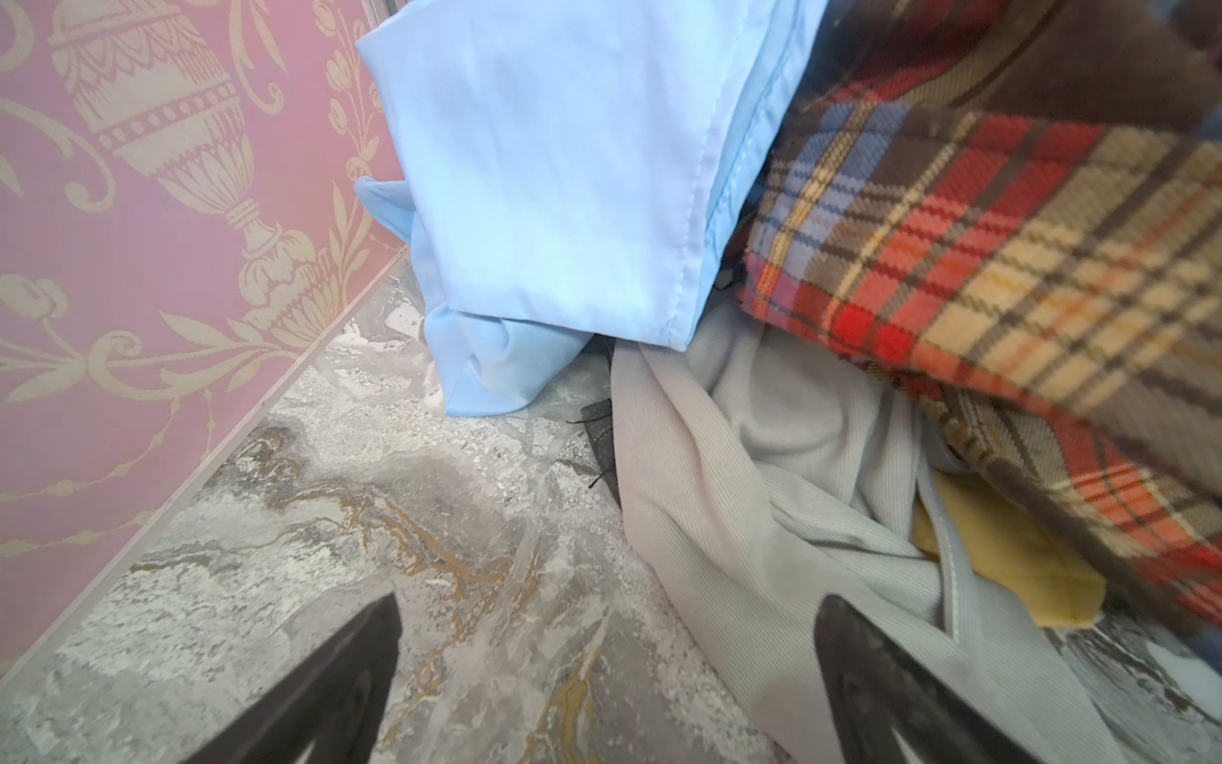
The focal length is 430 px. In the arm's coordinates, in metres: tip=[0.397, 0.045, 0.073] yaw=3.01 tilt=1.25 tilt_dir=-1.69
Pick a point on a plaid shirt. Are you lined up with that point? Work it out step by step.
Plaid shirt: pixel (986, 237)
Spot straight below the gripper: (610, 689)
Error right in the image ≈ 0.069 m
Error up in the image ≈ 0.036 m
Image right, in the arm's axes = (cos(yaw), sin(yaw)) = (cos(3.01), sin(3.01)) = (-0.991, 0.131)
Image up, in the arm's axes = (-sin(yaw), cos(yaw)) = (-0.131, -0.991)
Move = error right × image right + error up × image up = 0.069 × (-0.991, 0.131) + 0.036 × (-0.131, -0.991) = (-0.073, -0.027) m
New position = tip + move = (0.397, 0.045) + (-0.073, -0.027) = (0.324, 0.018) m
Distance to move = √((-0.073)² + (-0.027)²) = 0.078 m
Lined up (within 0.02 m)? 0.078 ≥ 0.02, so no
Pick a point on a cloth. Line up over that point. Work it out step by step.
Cloth: pixel (774, 457)
Spot straight below the gripper: (610, 689)
Error right in the image ≈ 0.058 m
Error up in the image ≈ 0.054 m
Image right, in the arm's axes = (cos(yaw), sin(yaw)) = (cos(3.01), sin(3.01)) = (-0.991, 0.131)
Image up, in the arm's axes = (-sin(yaw), cos(yaw)) = (-0.131, -0.991)
Move = error right × image right + error up × image up = 0.058 × (-0.991, 0.131) + 0.054 × (-0.131, -0.991) = (-0.065, -0.046) m
New position = tip + move = (0.397, 0.045) + (-0.065, -0.046) = (0.332, -0.001) m
Distance to move = √((-0.065)² + (-0.046)²) = 0.080 m
Lined up before moving (within 0.02 m)? 0.080 ≥ 0.02, so no
